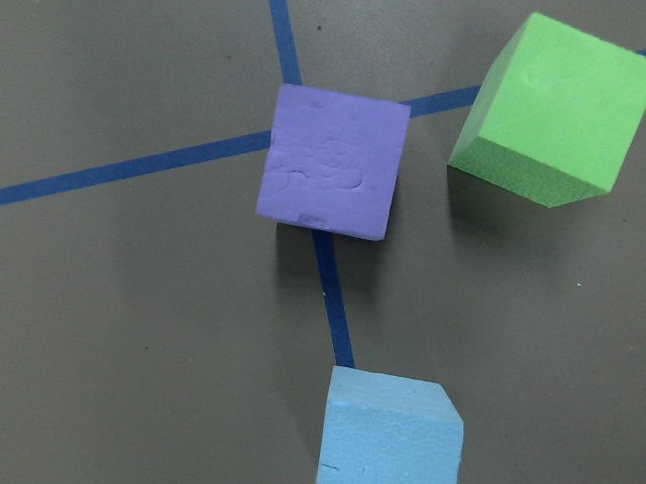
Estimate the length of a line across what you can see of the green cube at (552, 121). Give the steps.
Actual size ≈ 7.8 cm
Endpoints: (521, 194), (589, 35)
Size in the image = √((589 − 521)² + (194 − 35)²) = 173 px
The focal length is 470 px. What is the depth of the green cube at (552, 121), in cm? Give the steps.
Depth = focal length × actual size / size in the image = 470 × 7.8 / 173 = 21.2 cm
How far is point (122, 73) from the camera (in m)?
0.269
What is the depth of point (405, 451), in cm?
18.9
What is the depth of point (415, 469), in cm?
18.8
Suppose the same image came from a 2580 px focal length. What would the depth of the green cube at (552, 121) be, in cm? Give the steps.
Depth = focal length × actual size / size in the image = 2580 × 7.8 / 173 = 116.3 cm
